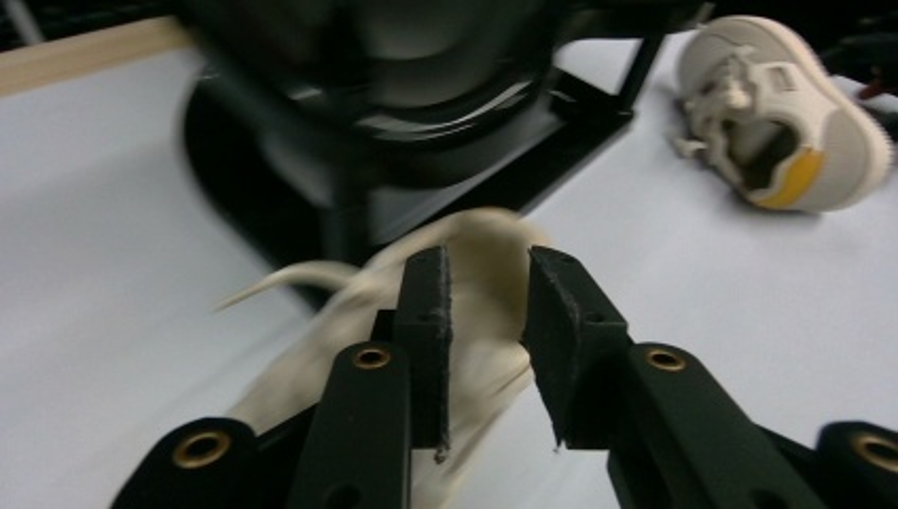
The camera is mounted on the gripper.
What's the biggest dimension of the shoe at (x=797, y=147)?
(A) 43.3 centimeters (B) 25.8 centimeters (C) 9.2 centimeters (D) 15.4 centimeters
(D) 15.4 centimeters
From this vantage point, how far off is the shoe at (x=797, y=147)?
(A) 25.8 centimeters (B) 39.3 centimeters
(A) 25.8 centimeters
